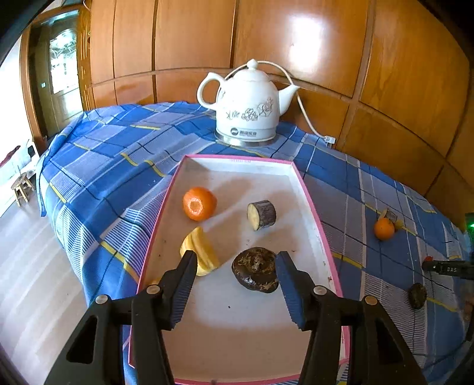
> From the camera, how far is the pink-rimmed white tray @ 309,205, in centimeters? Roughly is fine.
23 centimeters
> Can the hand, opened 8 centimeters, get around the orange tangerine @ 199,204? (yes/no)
Yes
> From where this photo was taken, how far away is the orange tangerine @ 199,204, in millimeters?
208 millimeters
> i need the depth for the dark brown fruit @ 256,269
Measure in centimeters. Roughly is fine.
16 centimeters
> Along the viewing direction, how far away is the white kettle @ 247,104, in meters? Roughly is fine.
0.33 meters
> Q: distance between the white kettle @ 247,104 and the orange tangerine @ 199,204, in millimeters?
246 millimeters
